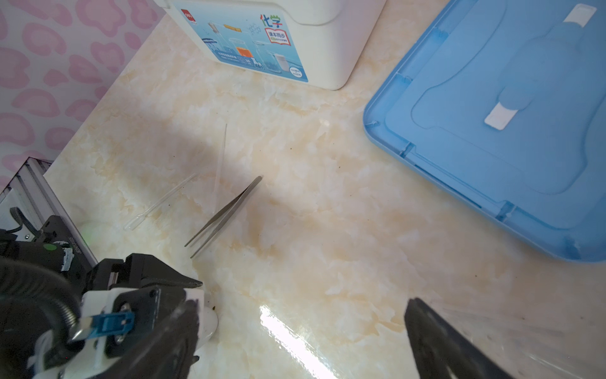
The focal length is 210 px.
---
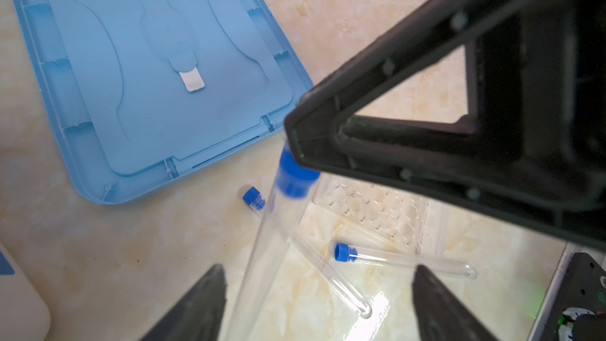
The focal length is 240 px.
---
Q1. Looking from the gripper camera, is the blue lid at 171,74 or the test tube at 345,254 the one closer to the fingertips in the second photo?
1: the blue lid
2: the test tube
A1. 2

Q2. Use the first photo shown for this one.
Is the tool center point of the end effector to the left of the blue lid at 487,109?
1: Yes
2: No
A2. 1

